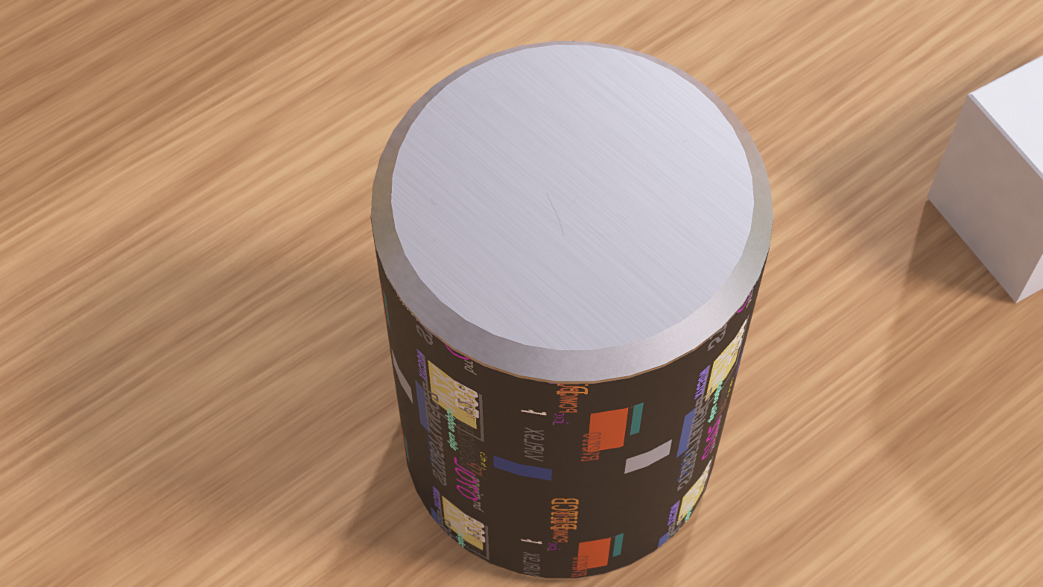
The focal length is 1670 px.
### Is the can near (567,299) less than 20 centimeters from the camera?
no

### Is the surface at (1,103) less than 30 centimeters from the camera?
no

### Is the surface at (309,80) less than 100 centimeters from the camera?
yes

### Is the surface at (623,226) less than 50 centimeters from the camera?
yes

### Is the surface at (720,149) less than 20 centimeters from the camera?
no

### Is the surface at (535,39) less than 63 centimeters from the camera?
yes

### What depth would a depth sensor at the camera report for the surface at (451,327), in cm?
29.1 centimeters

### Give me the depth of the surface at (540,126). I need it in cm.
31.0 centimeters

